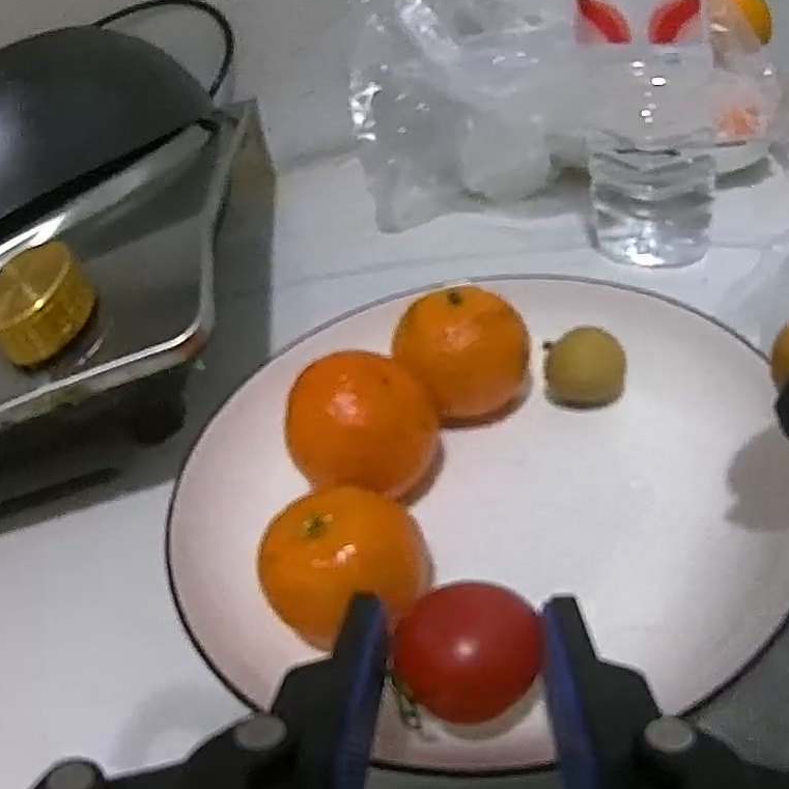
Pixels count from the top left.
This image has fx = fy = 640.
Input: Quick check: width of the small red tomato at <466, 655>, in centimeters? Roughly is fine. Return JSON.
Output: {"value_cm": 3}
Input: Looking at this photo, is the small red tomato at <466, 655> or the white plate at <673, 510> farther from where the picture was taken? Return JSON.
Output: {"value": "white plate"}
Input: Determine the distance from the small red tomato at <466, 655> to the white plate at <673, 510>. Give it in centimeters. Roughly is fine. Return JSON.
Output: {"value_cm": 9}
